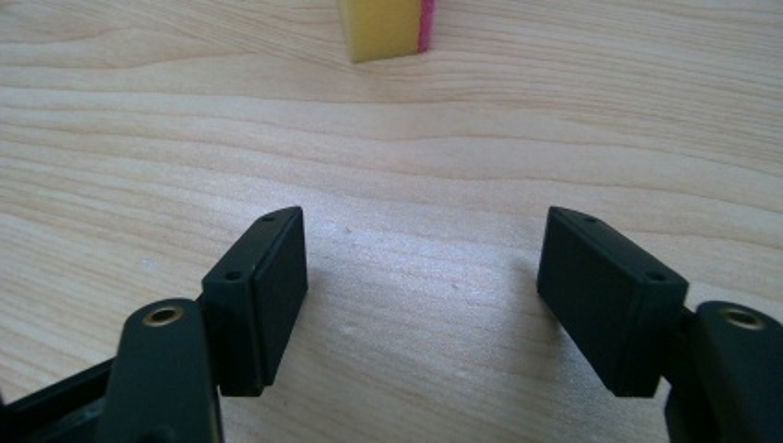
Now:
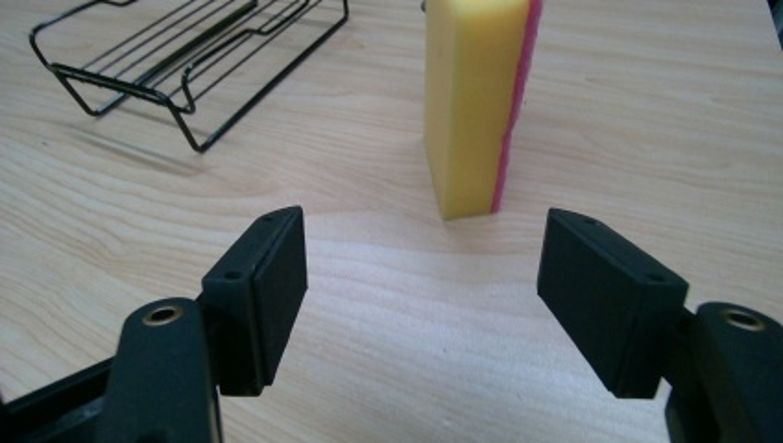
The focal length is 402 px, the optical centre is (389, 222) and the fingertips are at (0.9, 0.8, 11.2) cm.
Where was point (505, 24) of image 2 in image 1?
out of view
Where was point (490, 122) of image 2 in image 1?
out of view
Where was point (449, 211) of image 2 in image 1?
[360, 55]
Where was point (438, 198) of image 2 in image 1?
[345, 38]
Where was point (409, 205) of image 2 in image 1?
[304, 46]
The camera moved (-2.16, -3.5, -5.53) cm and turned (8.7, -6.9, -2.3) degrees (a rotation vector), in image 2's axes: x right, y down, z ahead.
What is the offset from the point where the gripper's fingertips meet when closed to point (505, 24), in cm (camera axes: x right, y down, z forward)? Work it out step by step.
Same point in image 1: out of view, so can't triangulate
Estimated depth ≈ 13.1 cm
Right of the camera = (x - centre x) * depth / focal length = (505 - 389) * 13.1 / 402 = 3.8 cm
Down from the camera = (y - centre y) * depth / focal length = (24 - 222) * 13.1 / 402 = -6.5 cm
Offset = (right, down, depth) - fingertips = (3.8, -6.5, 13.1) - (0.9, 0.8, 11.2) = (2.9, -7.3, 1.9) cm
Between the fingers? no
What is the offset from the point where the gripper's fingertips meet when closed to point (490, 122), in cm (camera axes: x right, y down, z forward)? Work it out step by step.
Same point in image 1: out of view, so can't triangulate
Estimated depth ≈ 16.2 cm
Right of the camera = (x - centre x) * depth / focal length = (490 - 389) * 16.2 / 402 = 4.1 cm
Down from the camera = (y - centre y) * depth / focal length = (122 - 222) * 16.2 / 402 = -4.0 cm
Offset = (right, down, depth) - fingertips = (4.1, -4.0, 16.2) - (0.9, 0.8, 11.2) = (3.2, -4.8, 5.0) cm
Between the fingers? no
